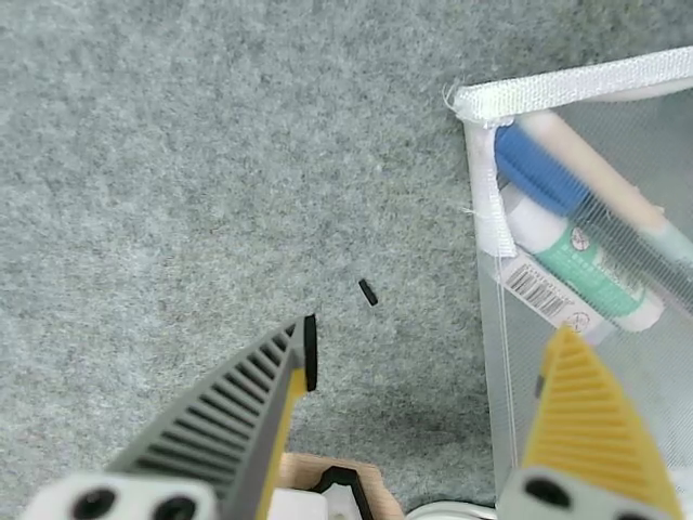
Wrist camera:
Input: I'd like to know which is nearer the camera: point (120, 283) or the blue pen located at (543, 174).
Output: the blue pen located at (543, 174)
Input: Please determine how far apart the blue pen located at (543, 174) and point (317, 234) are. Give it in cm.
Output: approx. 8.7 centimetres
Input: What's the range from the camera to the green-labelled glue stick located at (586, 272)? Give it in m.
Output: approx. 0.198 metres
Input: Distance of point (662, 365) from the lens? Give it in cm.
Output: approx. 22.6 centimetres
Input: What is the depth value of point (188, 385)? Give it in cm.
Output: approx. 23.1 centimetres
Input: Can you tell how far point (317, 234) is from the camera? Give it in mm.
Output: approx. 199 millimetres
